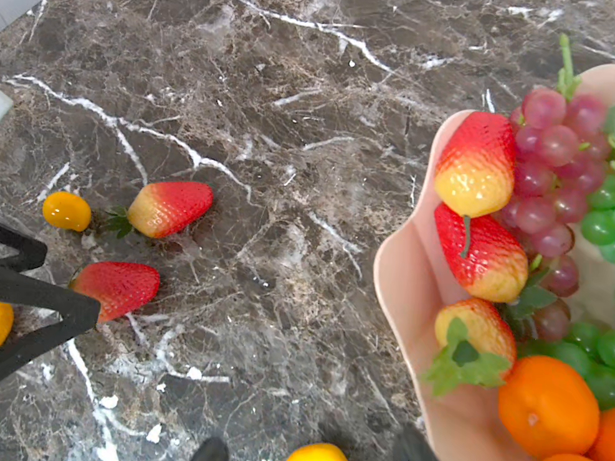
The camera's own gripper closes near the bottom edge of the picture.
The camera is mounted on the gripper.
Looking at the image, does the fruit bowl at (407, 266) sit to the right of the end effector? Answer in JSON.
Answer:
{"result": true}
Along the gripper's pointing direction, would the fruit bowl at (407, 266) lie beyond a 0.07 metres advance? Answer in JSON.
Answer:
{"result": true}
